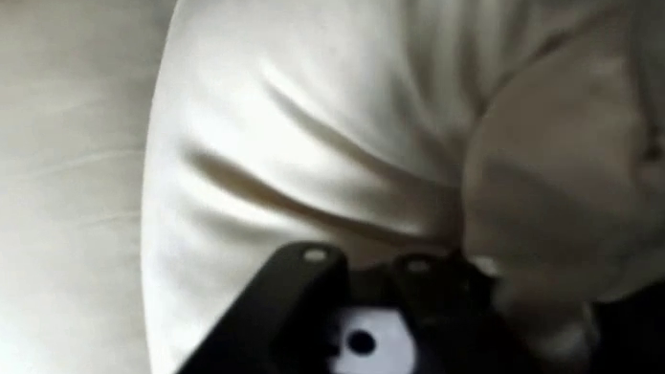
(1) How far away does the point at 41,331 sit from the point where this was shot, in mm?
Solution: Around 365 mm.
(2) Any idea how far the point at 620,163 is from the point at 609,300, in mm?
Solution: About 23 mm, straight-line.
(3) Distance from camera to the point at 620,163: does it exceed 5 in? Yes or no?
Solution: no
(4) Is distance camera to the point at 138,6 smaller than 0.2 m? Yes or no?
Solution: no
